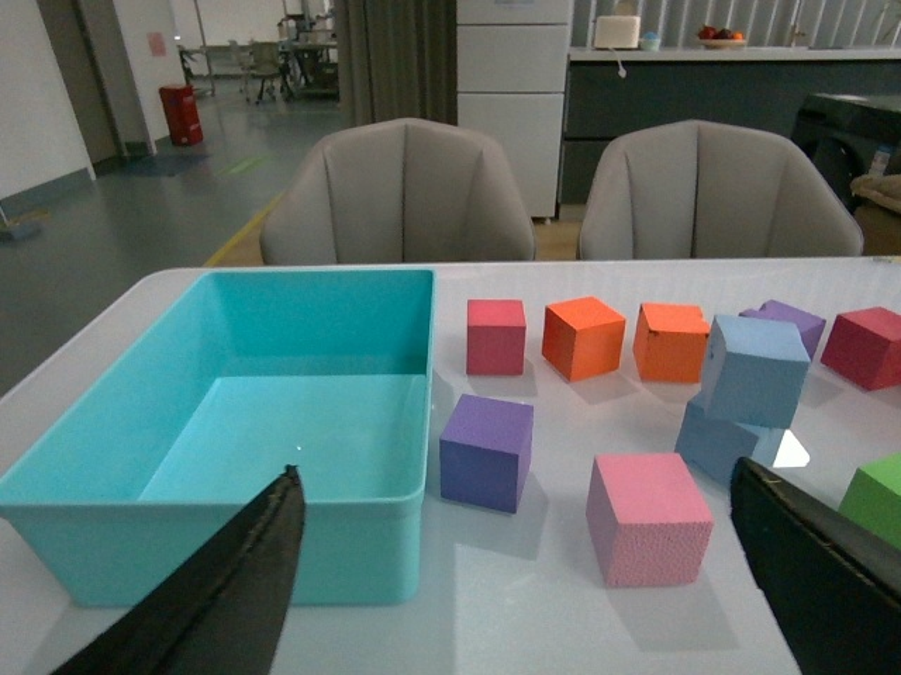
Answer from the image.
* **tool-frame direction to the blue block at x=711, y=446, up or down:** down
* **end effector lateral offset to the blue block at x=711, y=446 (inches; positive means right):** 7.8
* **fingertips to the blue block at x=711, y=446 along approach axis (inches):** 10.4
